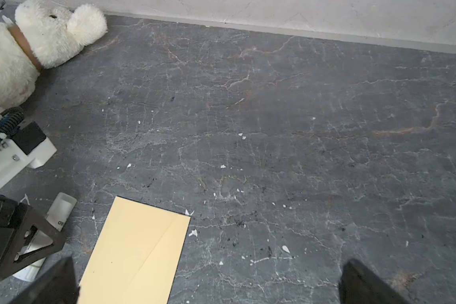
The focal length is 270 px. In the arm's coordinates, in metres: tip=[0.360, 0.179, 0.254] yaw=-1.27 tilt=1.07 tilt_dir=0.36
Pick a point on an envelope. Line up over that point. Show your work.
Envelope: pixel (127, 280)
Going straight down, the gripper lands at: (230, 299)
Error right in the image ≈ -0.121 m
Error up in the image ≈ 0.019 m
Image right, in the arm's axes = (cos(yaw), sin(yaw)) = (cos(-1.27), sin(-1.27)) = (0.296, -0.955)
Image up, in the arm's axes = (-sin(yaw), cos(yaw)) = (0.955, 0.296)
Move = error right × image right + error up × image up = -0.121 × (0.296, -0.955) + 0.019 × (0.955, 0.296) = (-0.018, 0.121) m
New position = tip + move = (0.360, 0.179) + (-0.018, 0.121) = (0.342, 0.300) m
Distance to move = √((-0.018)² + 0.121²) = 0.122 m
Lined up before moving (within 0.02 m)? 0.122 ≥ 0.02, so no
